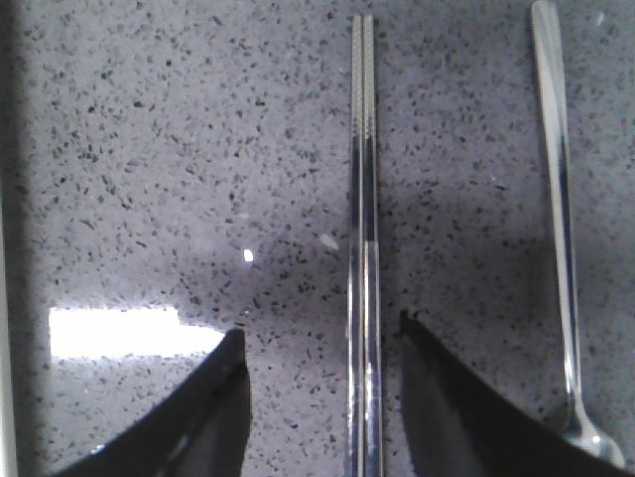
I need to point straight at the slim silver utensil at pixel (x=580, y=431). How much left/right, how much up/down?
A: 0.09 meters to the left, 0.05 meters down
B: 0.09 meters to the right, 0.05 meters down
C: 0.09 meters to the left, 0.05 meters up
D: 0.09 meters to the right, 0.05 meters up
B: 0.09 meters to the right, 0.05 meters down

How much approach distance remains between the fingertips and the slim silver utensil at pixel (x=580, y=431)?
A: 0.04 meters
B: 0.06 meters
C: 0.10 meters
A: 0.04 meters

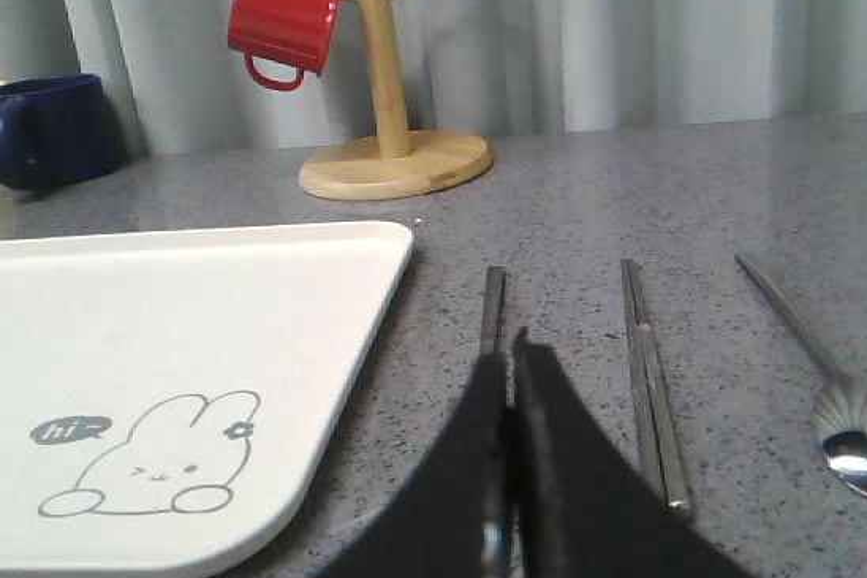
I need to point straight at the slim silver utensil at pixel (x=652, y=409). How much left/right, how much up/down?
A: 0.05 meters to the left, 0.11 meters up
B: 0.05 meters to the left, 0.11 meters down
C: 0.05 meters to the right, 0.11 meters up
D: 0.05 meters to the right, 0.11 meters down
D: 0.05 meters to the right, 0.11 meters down

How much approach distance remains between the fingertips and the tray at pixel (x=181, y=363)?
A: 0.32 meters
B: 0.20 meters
B: 0.20 meters

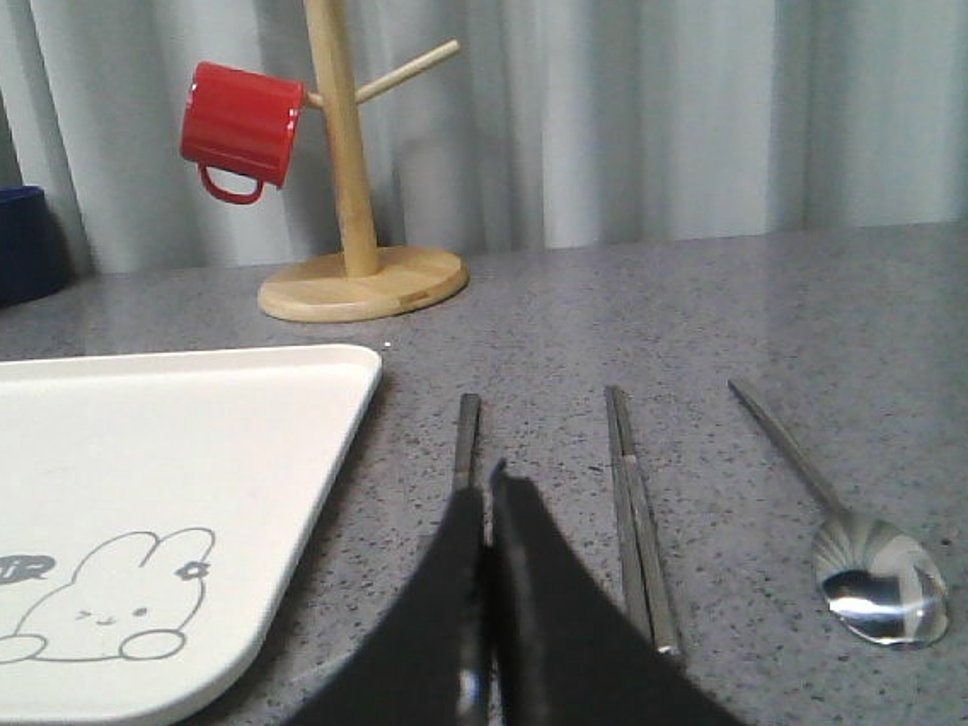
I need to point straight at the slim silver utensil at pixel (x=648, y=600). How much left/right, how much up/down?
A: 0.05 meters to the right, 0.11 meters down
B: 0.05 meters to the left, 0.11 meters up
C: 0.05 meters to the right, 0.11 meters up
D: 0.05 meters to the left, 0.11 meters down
A: 0.05 meters to the right, 0.11 meters down

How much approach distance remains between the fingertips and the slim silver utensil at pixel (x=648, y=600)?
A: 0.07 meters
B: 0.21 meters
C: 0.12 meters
C: 0.12 meters

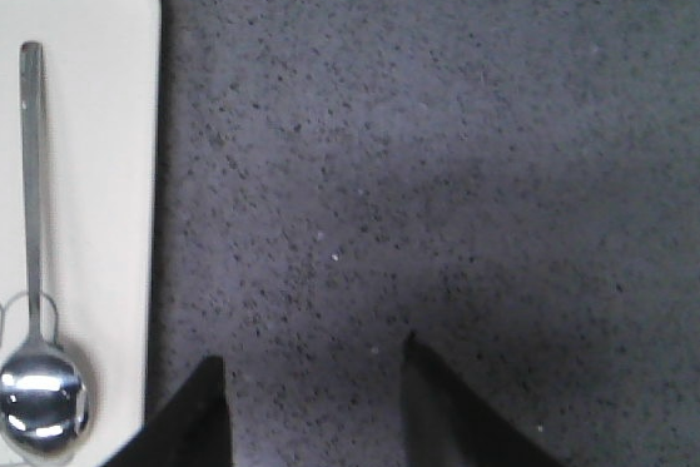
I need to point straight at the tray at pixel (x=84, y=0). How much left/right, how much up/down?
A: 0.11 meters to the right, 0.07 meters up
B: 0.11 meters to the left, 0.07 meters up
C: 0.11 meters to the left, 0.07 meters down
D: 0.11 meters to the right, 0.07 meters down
B: 0.11 meters to the left, 0.07 meters up

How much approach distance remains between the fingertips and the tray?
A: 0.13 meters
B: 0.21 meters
B: 0.21 meters

